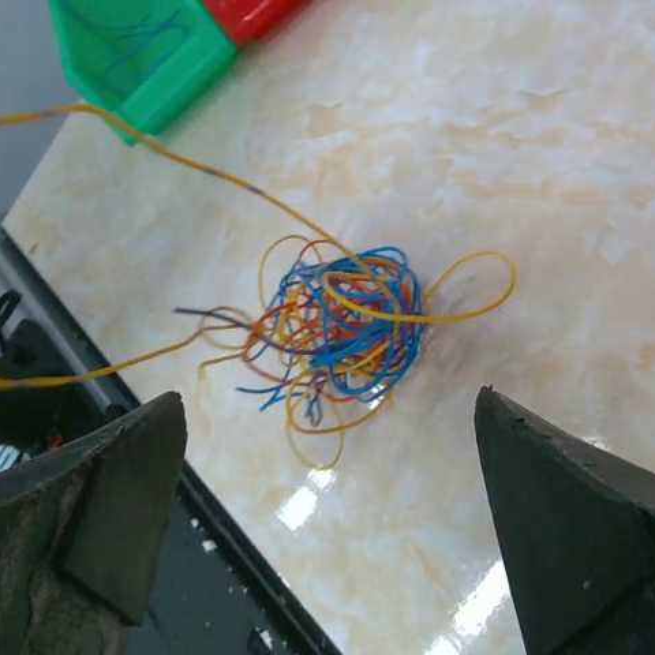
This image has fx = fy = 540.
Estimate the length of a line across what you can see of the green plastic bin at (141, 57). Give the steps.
Physical size ≈ 13.0 cm
Opposite edges: (64, 67), (228, 67)
Size in the image = 228 - 64 = 164 px
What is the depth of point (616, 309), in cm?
25.1
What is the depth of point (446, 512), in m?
0.264
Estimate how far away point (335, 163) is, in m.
0.360
